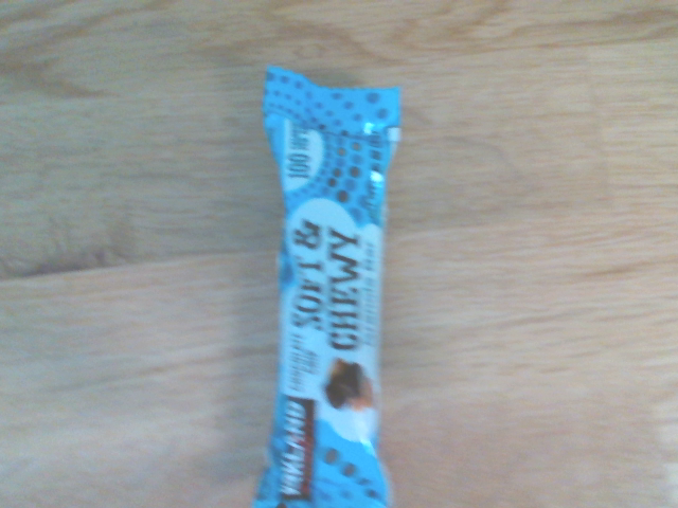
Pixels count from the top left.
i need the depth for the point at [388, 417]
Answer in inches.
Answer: 7.7
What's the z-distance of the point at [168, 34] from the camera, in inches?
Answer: 7.8
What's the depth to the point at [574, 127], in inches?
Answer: 7.9
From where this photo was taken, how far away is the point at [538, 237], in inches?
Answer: 7.9
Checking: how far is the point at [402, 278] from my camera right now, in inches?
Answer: 7.8
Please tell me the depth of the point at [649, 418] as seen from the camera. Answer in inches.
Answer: 7.8
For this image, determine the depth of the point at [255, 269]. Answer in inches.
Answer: 7.7
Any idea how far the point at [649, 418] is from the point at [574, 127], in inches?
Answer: 3.6
